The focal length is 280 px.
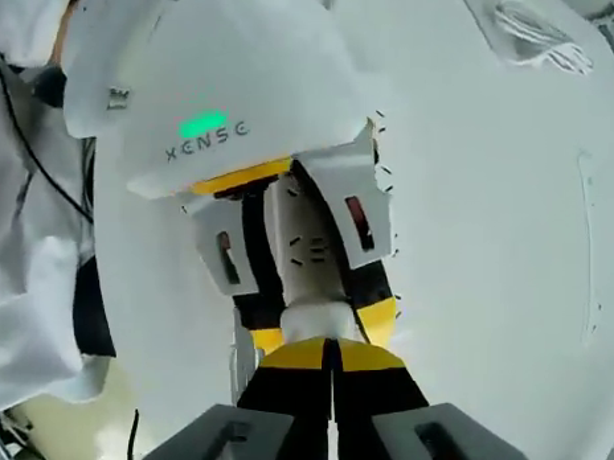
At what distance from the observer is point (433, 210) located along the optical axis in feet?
0.72

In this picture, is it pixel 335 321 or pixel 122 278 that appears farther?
pixel 122 278

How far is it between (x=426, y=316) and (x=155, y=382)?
245mm

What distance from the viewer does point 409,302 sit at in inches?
8.41

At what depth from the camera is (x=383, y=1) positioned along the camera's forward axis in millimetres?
224

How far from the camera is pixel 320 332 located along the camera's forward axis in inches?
5.35

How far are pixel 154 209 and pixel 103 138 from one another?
0.09 metres

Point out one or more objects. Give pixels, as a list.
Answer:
- power strip (306, 251)

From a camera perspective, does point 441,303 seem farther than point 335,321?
Yes

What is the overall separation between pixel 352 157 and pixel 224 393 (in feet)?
0.68

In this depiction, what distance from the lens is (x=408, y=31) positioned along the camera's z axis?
0.738 ft

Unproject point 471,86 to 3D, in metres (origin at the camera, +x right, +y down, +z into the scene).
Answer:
(0.171, -0.152, 0.229)

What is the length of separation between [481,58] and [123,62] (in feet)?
1.28

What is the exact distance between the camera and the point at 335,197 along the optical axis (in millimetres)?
121

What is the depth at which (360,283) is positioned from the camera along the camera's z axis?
5.28 inches

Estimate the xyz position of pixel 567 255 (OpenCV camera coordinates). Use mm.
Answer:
(319, 37, 234)

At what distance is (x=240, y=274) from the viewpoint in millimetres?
140

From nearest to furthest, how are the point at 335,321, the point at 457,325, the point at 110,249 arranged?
the point at 335,321 < the point at 110,249 < the point at 457,325
